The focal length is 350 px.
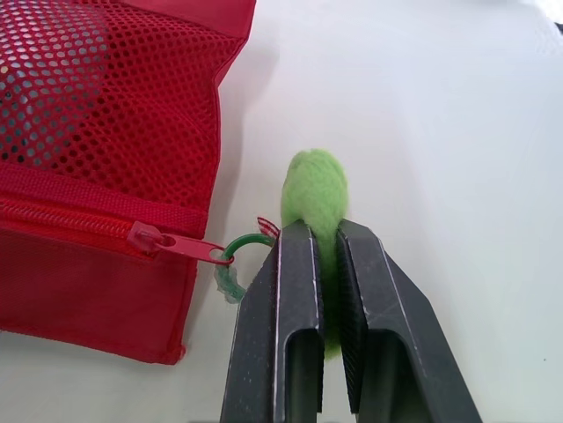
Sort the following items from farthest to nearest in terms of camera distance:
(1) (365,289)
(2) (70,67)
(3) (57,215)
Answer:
(2) (70,67)
(3) (57,215)
(1) (365,289)

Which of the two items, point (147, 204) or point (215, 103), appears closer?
point (147, 204)

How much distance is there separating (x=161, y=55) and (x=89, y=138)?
0.178ft

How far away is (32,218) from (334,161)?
0.291ft

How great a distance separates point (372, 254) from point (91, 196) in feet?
0.290

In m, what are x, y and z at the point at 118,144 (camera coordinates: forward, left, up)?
(0.124, 0.060, 0.023)

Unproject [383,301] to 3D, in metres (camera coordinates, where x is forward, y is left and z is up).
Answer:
(0.062, -0.018, -0.017)

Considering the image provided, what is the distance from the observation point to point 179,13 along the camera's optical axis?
17.2 centimetres

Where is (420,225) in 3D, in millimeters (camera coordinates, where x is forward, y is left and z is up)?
(158, -64, -7)

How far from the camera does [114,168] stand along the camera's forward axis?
11.8 cm

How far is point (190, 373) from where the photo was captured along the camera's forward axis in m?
0.105

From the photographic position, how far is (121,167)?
0.394 ft

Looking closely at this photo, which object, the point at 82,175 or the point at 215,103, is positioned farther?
the point at 215,103

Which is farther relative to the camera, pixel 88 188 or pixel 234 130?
pixel 234 130

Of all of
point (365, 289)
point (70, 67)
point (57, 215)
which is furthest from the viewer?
point (70, 67)

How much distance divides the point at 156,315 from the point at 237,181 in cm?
6.2

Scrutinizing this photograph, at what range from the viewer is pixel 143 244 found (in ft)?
0.342

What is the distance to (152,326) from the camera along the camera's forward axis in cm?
10.8

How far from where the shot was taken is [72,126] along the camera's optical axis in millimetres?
122

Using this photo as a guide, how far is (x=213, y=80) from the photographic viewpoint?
0.532 feet

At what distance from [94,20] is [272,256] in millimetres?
141

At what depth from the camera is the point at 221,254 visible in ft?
0.375

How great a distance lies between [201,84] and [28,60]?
0.214 ft
